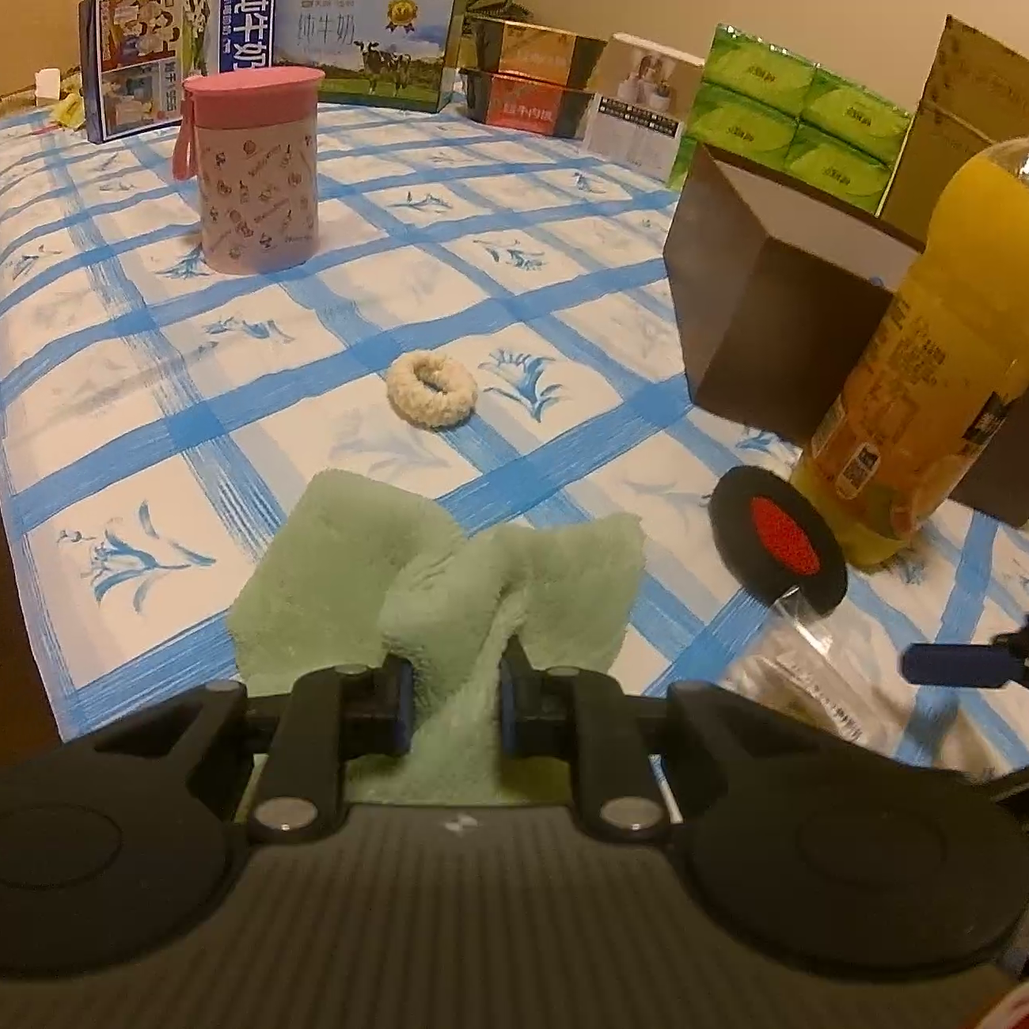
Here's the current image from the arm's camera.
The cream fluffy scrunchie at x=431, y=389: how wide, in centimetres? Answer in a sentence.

The cream fluffy scrunchie at x=431, y=389 is approximately 4.8 centimetres in width.

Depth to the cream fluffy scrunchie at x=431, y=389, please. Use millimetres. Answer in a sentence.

The cream fluffy scrunchie at x=431, y=389 has a depth from the camera of 305 millimetres.

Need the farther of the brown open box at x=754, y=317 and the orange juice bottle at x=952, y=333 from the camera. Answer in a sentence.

Out of the brown open box at x=754, y=317 and the orange juice bottle at x=952, y=333, the one further from the camera is the brown open box.

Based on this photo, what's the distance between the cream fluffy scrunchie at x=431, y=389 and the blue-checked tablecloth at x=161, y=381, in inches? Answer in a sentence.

Going straight from the cream fluffy scrunchie at x=431, y=389 to the blue-checked tablecloth at x=161, y=381 covers 5.8 inches.

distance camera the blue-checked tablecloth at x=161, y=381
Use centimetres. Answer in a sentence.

From the viewpoint of this photo, the blue-checked tablecloth at x=161, y=381 is 28.4 centimetres away.

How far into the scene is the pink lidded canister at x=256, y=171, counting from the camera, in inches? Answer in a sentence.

The camera sees the pink lidded canister at x=256, y=171 at a depth of 12.6 inches.

